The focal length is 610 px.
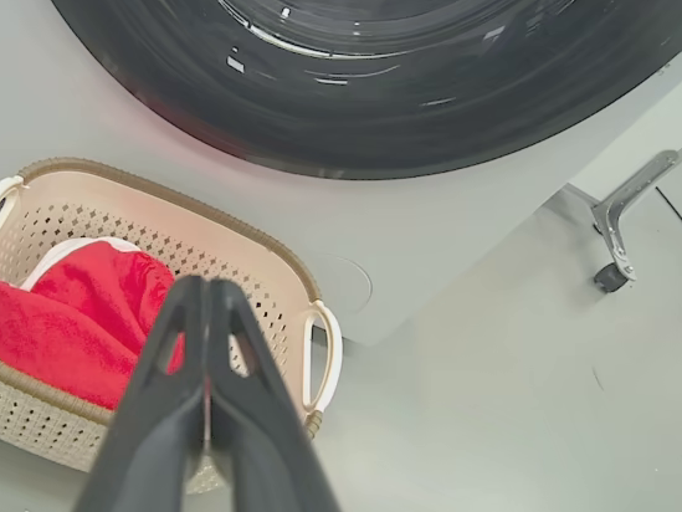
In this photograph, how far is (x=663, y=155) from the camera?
4.060 feet

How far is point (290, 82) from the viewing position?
0.443m

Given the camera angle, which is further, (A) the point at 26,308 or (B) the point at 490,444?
(B) the point at 490,444

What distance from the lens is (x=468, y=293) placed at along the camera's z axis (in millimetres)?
981

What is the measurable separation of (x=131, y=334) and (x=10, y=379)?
3.84 inches

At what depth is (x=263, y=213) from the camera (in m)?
0.569

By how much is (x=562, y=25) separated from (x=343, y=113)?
151 mm

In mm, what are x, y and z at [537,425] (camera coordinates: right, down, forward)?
(251, 222, 867)

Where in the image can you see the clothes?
(70, 317)

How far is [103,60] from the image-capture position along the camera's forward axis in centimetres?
41.9

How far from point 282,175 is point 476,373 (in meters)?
0.454

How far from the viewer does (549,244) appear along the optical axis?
1.258 metres

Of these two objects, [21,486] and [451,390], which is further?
[451,390]

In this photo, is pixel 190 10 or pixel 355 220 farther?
pixel 355 220

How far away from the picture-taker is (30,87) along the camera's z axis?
46.8 cm

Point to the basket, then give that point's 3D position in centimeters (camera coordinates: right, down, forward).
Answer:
(6,392), at (-21.5, 9.0, 36.6)

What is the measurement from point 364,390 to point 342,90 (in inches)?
15.23

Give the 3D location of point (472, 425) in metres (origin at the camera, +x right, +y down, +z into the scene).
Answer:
(0.155, 0.206, 0.791)

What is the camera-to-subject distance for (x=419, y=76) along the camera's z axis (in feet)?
1.474
